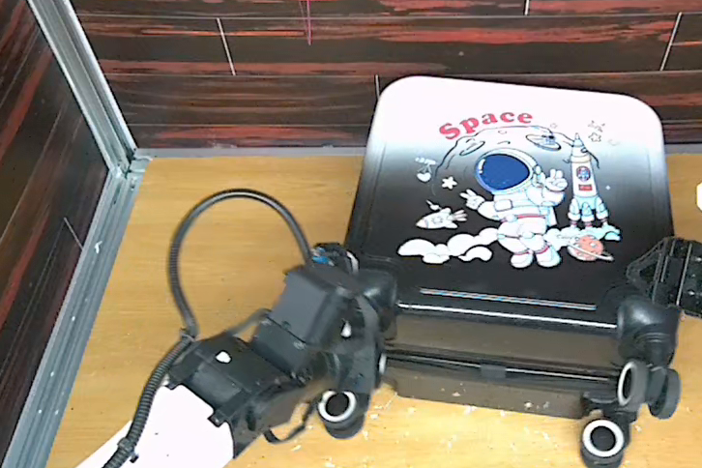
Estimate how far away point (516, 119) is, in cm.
93.9
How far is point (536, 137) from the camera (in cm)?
92.2
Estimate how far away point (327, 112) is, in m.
1.18
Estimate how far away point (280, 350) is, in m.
0.58
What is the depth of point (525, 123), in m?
0.94
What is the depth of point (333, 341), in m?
0.61
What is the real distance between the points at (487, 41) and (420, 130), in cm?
22.7
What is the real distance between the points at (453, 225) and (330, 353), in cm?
27.8
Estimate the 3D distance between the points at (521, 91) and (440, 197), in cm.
22.1
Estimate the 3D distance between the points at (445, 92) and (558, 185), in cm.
21.8
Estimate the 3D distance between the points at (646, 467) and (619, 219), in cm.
31.6
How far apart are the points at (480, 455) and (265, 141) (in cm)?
65.3
